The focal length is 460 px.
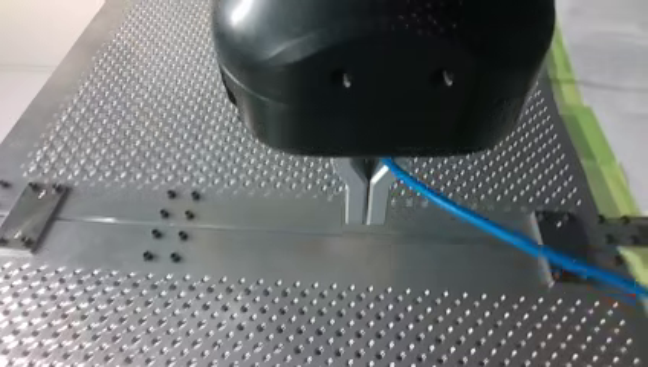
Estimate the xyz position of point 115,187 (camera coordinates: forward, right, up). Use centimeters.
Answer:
(58.4, -26.8, 1.3)

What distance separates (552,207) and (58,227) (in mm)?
593

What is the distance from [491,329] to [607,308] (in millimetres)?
131

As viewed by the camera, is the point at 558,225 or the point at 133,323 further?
the point at 558,225

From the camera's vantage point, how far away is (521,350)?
0.46 m

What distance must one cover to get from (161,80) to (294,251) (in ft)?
1.27

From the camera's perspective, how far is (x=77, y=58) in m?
0.76

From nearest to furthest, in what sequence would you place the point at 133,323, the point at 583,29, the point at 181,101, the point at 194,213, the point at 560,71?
the point at 133,323
the point at 194,213
the point at 181,101
the point at 560,71
the point at 583,29

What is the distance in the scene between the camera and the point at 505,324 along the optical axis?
0.48 m

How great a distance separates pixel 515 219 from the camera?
564 millimetres

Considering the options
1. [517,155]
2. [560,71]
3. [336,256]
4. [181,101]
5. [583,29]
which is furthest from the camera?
[583,29]

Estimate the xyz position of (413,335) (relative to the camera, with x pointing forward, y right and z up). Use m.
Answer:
(0.466, 0.084, -0.138)

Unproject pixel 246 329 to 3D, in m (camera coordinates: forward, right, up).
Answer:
(0.467, -0.083, -0.132)

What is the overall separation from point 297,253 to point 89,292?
221 millimetres

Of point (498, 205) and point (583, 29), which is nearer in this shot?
point (498, 205)

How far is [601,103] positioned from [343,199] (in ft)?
1.48

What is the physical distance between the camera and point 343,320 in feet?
1.56

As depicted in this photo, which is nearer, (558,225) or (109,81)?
(558,225)

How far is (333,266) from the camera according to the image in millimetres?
516

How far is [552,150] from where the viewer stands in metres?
0.64

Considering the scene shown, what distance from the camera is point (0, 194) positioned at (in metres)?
0.57

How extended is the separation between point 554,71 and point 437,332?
521mm

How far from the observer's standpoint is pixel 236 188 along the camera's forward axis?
586 mm
